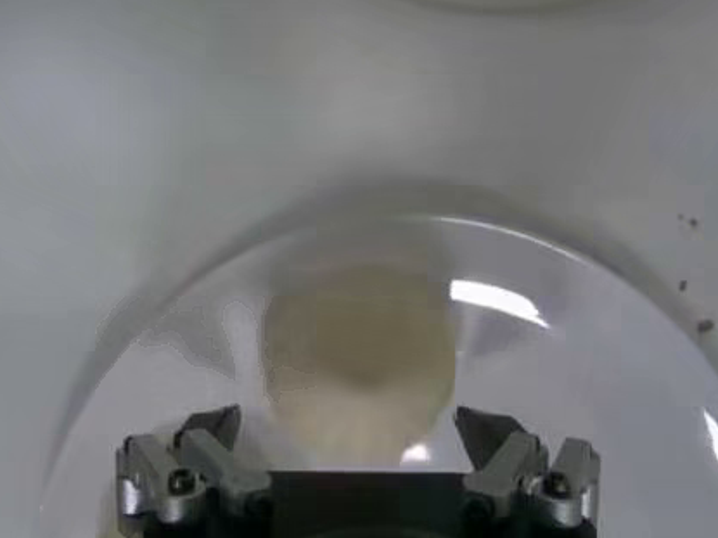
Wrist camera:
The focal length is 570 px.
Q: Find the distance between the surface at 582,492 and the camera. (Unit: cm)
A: 15.3
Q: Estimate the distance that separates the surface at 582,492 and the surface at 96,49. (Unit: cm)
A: 27.8
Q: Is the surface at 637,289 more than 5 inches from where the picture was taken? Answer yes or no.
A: yes
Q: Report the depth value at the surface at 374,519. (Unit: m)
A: 0.143
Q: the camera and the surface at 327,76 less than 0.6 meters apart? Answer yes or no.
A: yes
